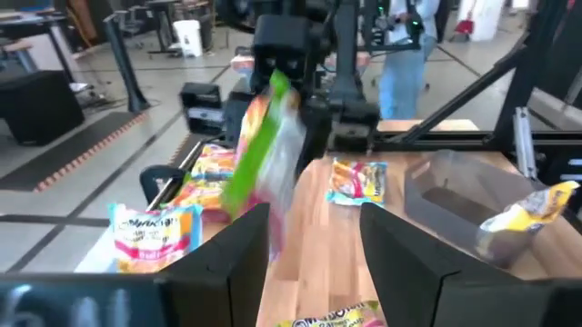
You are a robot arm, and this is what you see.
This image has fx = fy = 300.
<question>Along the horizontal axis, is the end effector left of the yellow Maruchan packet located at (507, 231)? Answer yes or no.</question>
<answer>Yes</answer>
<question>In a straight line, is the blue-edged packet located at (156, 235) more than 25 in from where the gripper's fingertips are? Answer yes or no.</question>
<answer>No</answer>
